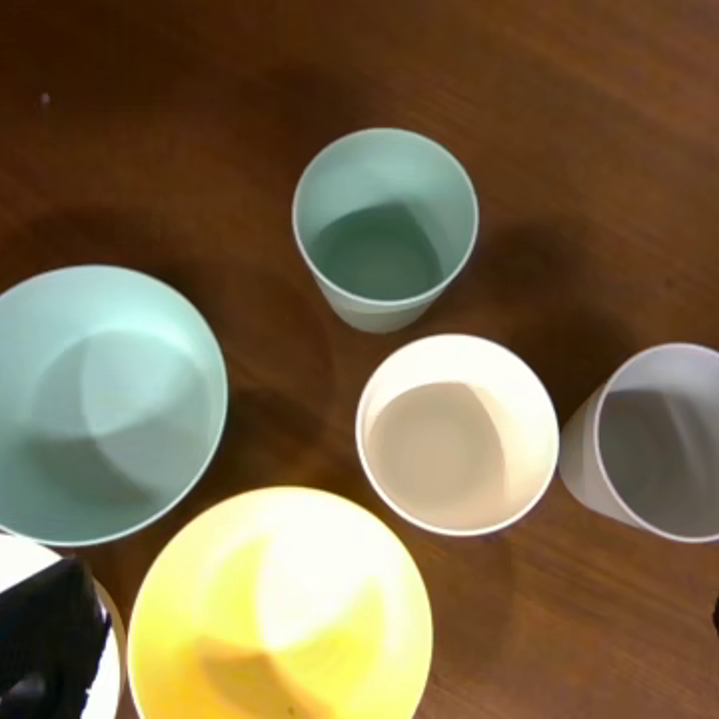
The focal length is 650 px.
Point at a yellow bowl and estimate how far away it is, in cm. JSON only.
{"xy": [280, 616], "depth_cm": 30.2}
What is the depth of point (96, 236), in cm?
34.1
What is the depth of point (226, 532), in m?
0.289
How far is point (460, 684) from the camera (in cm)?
30.5
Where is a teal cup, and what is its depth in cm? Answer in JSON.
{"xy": [84, 386], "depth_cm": 31.8}
